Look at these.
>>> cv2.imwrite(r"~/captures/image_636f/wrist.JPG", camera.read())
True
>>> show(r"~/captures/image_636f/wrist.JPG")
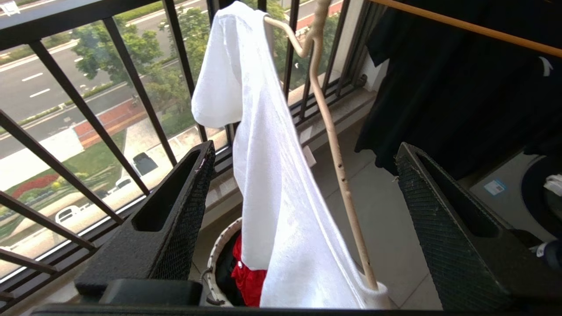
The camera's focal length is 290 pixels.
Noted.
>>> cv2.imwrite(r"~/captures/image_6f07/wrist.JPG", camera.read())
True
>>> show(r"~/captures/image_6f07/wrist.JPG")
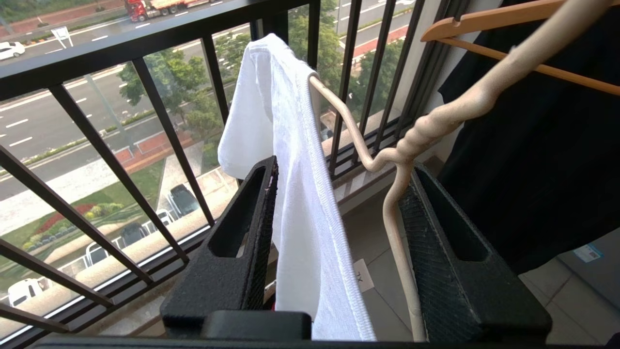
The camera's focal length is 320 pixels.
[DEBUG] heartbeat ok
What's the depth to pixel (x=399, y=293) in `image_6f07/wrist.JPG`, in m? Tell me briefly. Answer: It's 1.50 metres away.
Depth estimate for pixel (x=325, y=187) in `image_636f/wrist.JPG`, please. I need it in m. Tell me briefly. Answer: Roughly 1.60 metres from the viewpoint.
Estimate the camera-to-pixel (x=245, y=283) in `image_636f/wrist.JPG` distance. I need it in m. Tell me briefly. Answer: It's 0.92 metres away.
